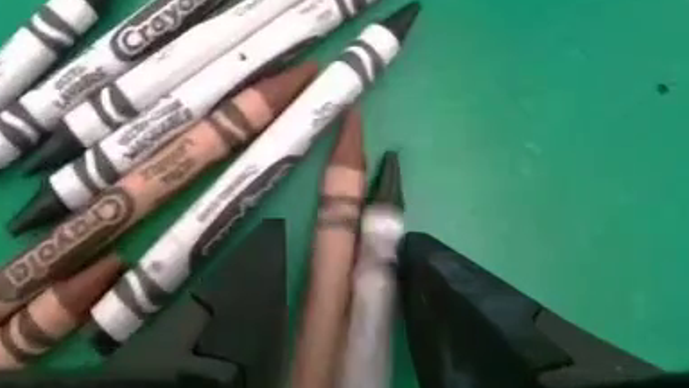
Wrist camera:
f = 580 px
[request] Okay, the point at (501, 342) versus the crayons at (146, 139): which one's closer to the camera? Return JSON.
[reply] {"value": "point at (501, 342)"}
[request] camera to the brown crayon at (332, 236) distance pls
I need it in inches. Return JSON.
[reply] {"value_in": 4.2}
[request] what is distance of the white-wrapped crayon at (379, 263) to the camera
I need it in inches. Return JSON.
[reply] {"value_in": 4.3}
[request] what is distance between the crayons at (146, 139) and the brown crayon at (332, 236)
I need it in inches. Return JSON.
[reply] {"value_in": 1.5}
